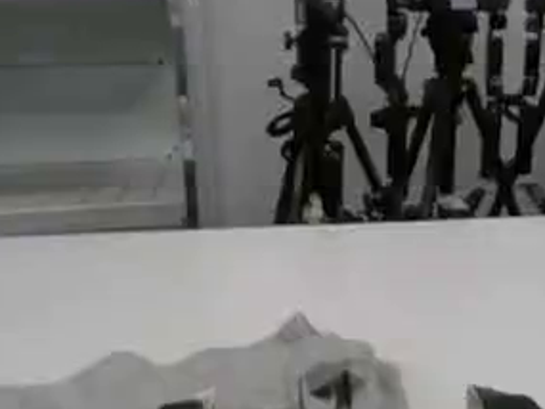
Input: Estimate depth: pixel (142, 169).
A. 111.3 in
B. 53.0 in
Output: B. 53.0 in
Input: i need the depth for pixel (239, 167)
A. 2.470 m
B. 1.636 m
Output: B. 1.636 m
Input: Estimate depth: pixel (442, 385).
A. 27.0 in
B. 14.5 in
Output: B. 14.5 in
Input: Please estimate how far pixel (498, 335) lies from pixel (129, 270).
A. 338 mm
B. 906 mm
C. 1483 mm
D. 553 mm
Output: A. 338 mm
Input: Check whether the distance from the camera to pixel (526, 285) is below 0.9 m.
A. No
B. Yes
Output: B. Yes
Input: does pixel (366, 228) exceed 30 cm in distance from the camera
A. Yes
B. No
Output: A. Yes
